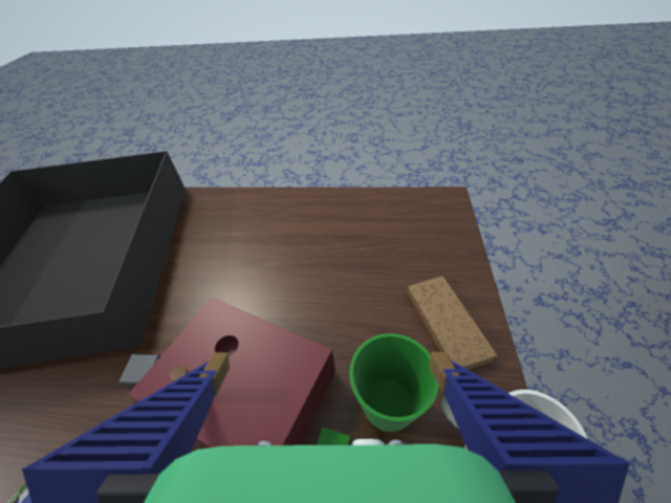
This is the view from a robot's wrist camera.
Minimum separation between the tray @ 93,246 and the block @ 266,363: 3.2 in
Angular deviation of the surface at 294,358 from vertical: 90 degrees
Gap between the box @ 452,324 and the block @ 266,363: 5.0 in
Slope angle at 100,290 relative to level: 0 degrees
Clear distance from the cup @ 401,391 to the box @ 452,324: 2.1 in
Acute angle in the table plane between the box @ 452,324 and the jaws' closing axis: 73 degrees
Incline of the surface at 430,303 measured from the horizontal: 0 degrees
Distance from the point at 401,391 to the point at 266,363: 6.0 in
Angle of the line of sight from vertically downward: 42 degrees
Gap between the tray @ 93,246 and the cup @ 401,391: 11.2 in
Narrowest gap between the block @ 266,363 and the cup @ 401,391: 1.3 in
